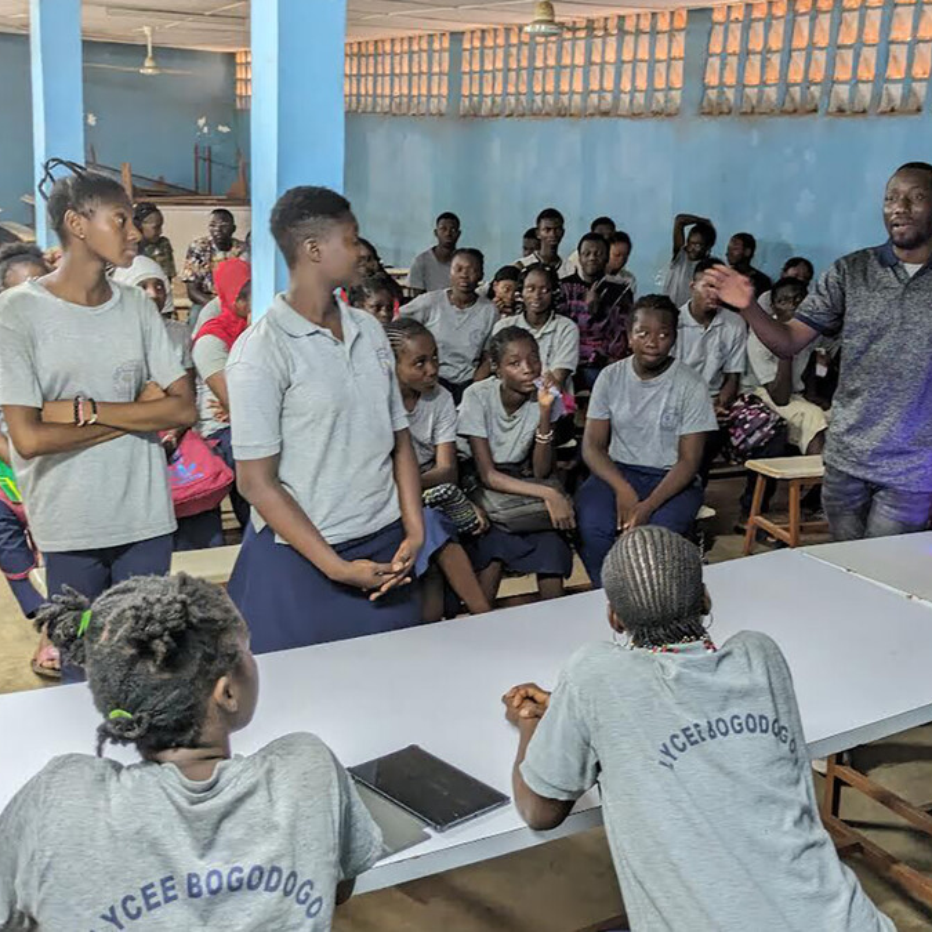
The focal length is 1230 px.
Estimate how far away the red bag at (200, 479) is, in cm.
397.5
